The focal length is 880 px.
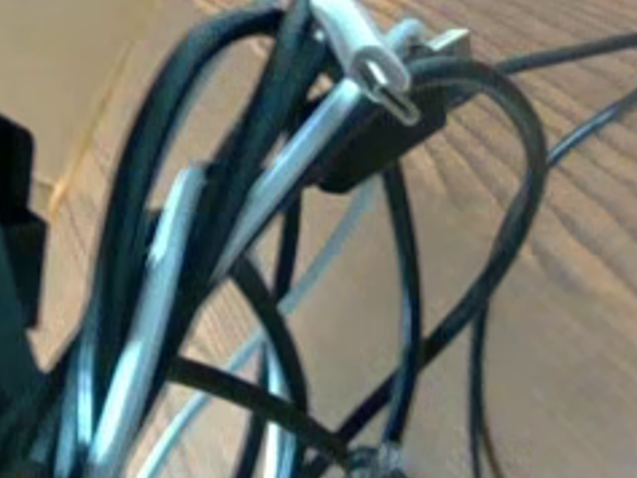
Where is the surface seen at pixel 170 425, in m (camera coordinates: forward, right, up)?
(0.591, -0.102, -0.127)

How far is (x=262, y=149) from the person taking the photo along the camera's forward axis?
10.4 cm

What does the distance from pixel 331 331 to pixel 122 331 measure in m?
0.407

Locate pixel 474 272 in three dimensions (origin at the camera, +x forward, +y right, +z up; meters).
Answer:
(0.425, 0.071, -0.015)

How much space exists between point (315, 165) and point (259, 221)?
0.010m

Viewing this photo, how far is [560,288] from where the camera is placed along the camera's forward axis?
38.5 centimetres

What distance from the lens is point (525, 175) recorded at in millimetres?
412

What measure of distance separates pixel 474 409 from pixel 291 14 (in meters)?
0.319

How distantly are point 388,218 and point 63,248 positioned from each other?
495 mm

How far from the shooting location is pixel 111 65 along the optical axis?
2.878ft

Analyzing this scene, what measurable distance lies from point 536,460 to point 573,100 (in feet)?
0.515

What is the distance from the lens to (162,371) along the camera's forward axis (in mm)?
94

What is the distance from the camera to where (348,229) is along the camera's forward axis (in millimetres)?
482

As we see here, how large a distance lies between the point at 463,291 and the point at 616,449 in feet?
0.347

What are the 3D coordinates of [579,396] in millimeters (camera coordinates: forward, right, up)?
(365, 101, -62)

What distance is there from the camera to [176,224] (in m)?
0.099

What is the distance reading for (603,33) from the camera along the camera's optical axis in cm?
40.3

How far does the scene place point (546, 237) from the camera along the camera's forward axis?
1.308 ft
